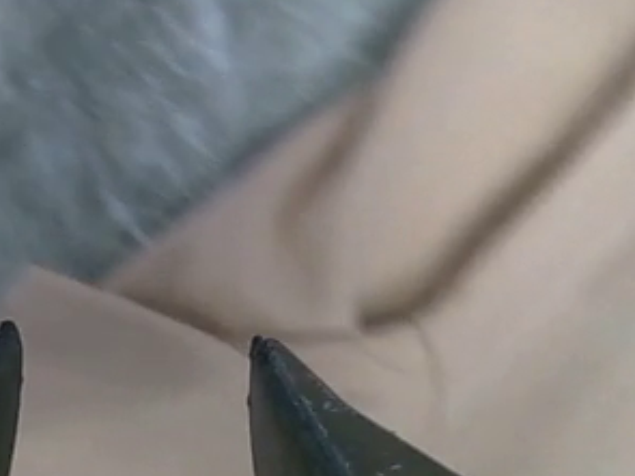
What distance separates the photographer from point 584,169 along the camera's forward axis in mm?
226

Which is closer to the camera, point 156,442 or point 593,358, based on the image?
point 156,442

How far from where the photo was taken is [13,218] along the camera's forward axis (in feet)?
0.597

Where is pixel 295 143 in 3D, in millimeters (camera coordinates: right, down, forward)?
(-6, -22, 201)

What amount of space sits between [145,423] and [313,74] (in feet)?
0.303

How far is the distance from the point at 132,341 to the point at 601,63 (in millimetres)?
137

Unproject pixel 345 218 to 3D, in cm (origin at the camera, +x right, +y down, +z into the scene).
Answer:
(0.6, -0.5, 20.8)

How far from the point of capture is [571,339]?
0.243 m

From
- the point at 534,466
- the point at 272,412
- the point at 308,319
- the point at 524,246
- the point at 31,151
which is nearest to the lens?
the point at 272,412

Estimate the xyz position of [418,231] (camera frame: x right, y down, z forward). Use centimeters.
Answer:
(2.4, -0.2, 21.5)

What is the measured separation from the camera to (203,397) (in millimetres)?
202

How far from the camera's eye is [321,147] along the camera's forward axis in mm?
204

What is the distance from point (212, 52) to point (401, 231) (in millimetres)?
63

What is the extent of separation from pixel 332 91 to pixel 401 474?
130mm

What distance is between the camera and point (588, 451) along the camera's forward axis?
0.827 ft

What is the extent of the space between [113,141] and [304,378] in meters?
0.089

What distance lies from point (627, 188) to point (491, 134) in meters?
0.043

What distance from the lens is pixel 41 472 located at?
0.193 meters

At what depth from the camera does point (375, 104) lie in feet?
0.663

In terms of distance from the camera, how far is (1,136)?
0.584ft

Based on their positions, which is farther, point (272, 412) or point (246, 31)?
point (246, 31)

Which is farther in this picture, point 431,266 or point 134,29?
point 431,266

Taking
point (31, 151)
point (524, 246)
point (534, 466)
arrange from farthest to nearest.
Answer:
point (534, 466) → point (524, 246) → point (31, 151)
